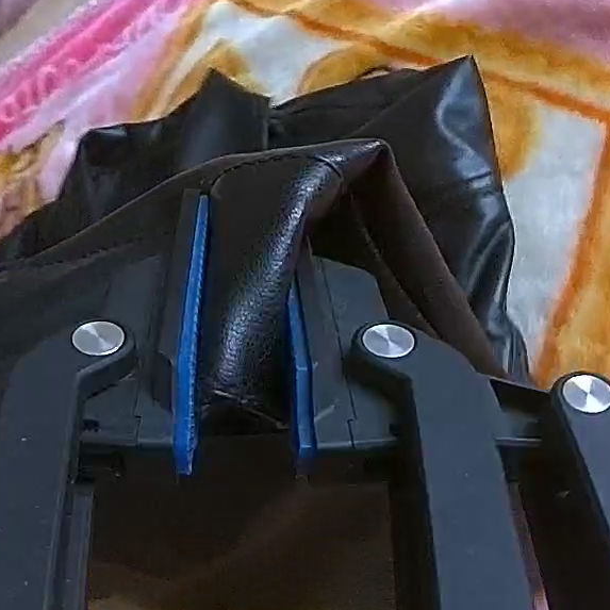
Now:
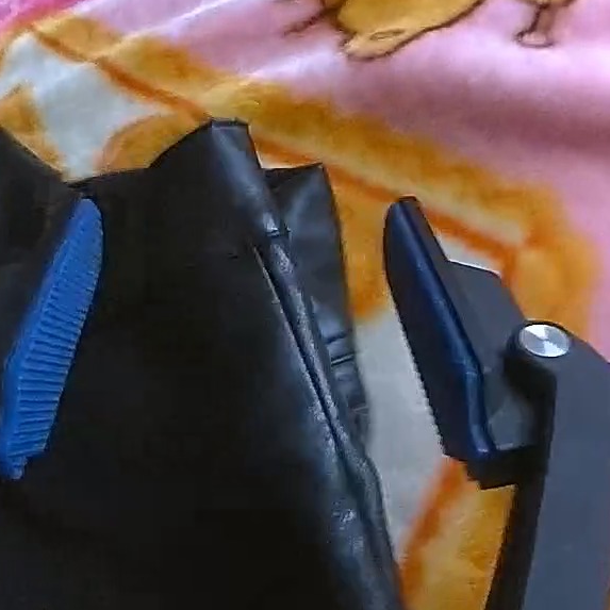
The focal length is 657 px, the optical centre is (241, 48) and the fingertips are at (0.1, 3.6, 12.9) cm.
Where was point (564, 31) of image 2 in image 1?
out of view
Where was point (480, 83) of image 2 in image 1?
out of view
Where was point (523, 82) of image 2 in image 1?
out of view
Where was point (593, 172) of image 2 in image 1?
out of view
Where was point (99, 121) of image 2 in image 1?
[296, 59]
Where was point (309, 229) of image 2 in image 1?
[467, 101]
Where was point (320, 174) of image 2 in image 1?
[473, 63]
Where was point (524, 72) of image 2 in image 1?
out of view
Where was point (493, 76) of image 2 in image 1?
out of view
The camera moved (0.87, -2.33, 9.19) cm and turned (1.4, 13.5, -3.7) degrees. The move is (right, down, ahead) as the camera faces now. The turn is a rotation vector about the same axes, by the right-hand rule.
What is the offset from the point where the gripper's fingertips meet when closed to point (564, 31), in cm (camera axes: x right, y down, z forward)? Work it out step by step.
In image 1: out of view, so can't triangulate
Depth by eye ≈ 25.4 cm
Right of the camera ≈ 13.7 cm
Down from the camera ≈ -0.7 cm
Offset = (right, down, depth) - fingertips = (13.7, -0.7, 25.4) - (0.1, 3.6, 12.9) = (13.6, -4.3, 12.5) cm
Would the fingertips close on that exact spot? no
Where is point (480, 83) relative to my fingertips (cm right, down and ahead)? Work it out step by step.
In image 1: out of view, so can't triangulate
Depth by eye ≈ 25.2 cm
Right of the camera ≈ 9.7 cm
Down from the camera ≈ 1.4 cm
Offset = (right, down, depth) - fingertips = (9.7, 1.4, 25.2) - (0.1, 3.6, 12.9) = (9.6, -2.2, 12.3) cm
Would the fingertips close on that exact spot? no
